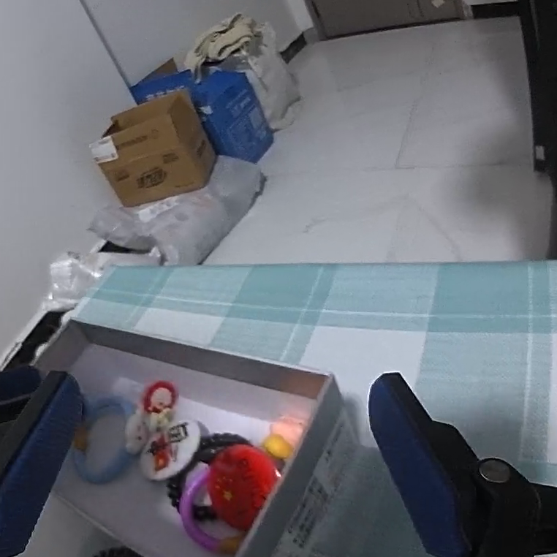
**Question:** Find the true width of the box @ (155, 152). I need it in mm. Just the number.
**Answer:** 293

**Question:** In this image, which is closer: the teal plaid cloth @ (544, 360) or the white plastic bag @ (183, 225)?
**Answer:** teal plaid cloth

